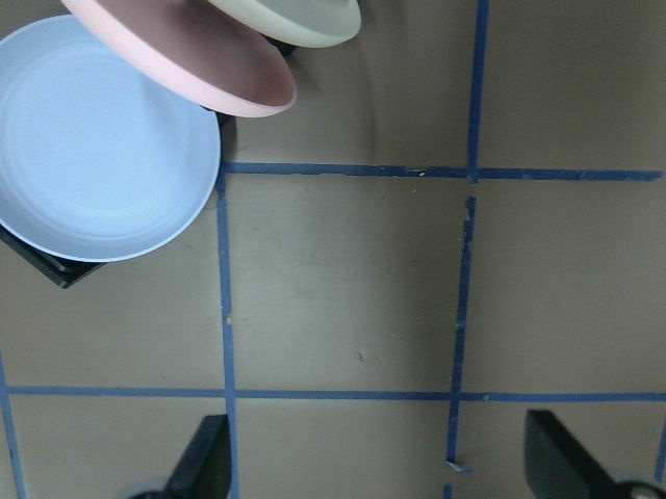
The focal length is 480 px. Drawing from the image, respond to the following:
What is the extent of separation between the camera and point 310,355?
50.7 cm

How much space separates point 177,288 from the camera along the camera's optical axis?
487mm

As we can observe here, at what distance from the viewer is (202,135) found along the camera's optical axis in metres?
0.421

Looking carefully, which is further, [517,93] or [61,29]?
[517,93]

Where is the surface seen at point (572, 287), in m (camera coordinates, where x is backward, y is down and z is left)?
(-0.492, 0.037, -0.242)

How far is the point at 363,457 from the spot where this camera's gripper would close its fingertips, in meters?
0.418

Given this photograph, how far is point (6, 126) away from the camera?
1.322 ft

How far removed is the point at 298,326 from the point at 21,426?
0.325 m

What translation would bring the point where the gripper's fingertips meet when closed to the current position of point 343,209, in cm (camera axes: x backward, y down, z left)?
(-30.9, -9.8, 0.5)

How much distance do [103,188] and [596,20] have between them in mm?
466

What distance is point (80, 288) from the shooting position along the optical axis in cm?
48.5

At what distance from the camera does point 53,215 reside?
42.1 centimetres

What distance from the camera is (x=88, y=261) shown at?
40.0 centimetres

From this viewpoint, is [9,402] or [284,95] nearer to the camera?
[284,95]

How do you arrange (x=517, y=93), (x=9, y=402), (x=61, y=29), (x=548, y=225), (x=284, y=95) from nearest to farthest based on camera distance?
(x=284, y=95)
(x=61, y=29)
(x=517, y=93)
(x=548, y=225)
(x=9, y=402)

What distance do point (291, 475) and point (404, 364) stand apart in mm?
183

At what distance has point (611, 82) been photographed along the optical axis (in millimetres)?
443

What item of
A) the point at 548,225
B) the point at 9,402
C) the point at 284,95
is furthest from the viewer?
the point at 9,402

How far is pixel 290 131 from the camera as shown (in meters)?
0.450

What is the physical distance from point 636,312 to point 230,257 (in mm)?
421

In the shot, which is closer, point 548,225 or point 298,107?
point 298,107

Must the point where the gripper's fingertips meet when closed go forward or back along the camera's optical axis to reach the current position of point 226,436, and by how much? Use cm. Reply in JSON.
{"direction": "back", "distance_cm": 1.8}

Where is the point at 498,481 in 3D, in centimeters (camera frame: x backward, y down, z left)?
(-55.0, 26.3, -18.6)

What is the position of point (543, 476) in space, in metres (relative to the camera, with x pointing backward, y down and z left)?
(-0.132, 0.062, -0.057)

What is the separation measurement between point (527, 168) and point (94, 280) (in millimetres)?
439

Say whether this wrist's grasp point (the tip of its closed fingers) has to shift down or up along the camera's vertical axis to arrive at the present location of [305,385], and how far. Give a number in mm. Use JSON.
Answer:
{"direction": "down", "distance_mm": 86}

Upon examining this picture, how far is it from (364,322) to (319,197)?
13.8 cm
